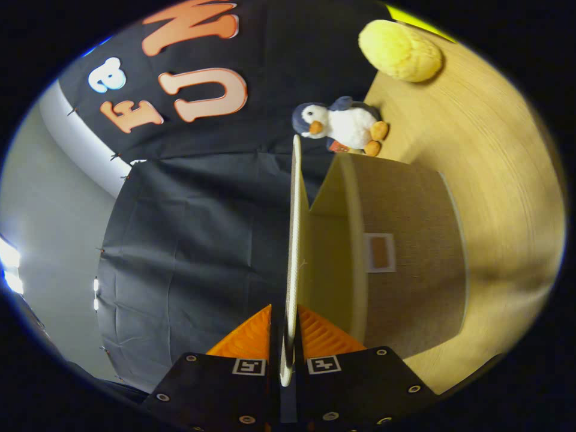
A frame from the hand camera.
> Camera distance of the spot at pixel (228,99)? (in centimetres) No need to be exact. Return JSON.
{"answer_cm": 61}
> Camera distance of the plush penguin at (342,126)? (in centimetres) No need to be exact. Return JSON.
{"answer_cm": 40}
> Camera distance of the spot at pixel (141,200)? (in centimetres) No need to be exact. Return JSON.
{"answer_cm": 99}
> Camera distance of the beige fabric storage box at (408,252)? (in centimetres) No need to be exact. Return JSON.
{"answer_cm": 16}
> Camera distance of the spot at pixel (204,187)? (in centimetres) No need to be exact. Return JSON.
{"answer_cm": 100}
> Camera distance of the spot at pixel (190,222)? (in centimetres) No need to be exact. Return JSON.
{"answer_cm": 93}
